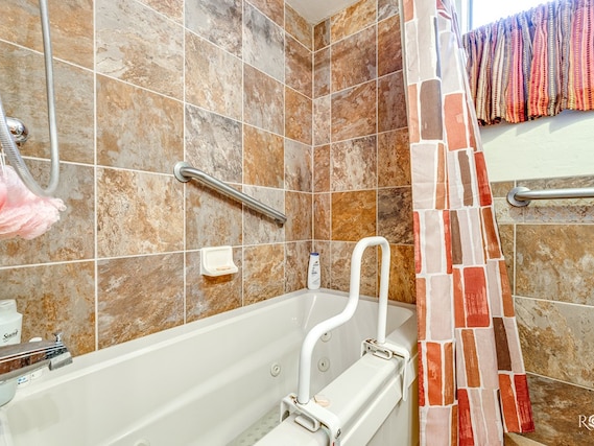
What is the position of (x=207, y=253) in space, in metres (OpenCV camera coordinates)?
(-0.35, 0.12, 1.04)

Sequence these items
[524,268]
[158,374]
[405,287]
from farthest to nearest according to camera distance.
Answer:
[405,287], [524,268], [158,374]

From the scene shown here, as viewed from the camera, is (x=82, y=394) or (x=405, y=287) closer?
(x=82, y=394)

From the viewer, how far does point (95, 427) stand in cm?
69

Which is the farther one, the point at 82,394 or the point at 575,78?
the point at 575,78

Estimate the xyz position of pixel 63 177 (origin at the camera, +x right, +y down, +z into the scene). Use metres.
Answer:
(-0.63, -0.12, 0.73)

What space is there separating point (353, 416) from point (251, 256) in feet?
2.54

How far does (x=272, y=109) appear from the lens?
1307 millimetres

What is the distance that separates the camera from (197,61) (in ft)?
3.33

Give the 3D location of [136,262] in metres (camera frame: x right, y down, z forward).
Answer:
(-0.52, 0.13, 0.86)

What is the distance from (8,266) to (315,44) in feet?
5.41

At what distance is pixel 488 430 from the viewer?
838mm

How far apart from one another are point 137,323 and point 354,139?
1.23m

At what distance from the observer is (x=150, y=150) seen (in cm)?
89

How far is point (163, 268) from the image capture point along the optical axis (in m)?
0.93

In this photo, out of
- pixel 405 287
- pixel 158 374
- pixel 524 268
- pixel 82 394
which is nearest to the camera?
pixel 82 394

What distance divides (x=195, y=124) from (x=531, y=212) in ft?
4.26

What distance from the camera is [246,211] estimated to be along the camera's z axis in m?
1.19

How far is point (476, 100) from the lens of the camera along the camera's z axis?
1073mm

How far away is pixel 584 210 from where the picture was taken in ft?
2.91

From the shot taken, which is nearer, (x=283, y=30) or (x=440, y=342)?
(x=440, y=342)

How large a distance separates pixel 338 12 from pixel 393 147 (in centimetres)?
83

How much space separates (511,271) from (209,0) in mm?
1578
